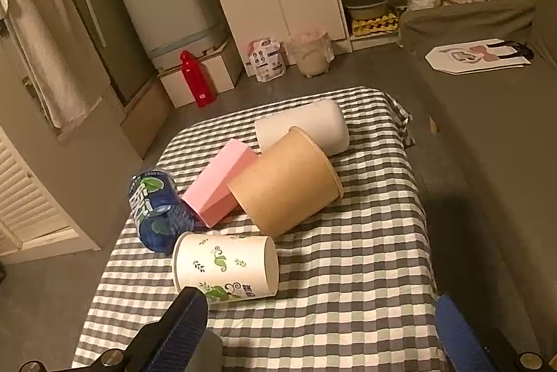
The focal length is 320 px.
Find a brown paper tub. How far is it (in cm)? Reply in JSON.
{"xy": [292, 181], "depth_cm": 29.2}
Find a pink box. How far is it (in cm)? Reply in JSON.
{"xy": [207, 195], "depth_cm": 34.2}
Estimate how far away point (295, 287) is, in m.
0.29
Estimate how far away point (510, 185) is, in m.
0.56
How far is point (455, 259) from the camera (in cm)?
82.2
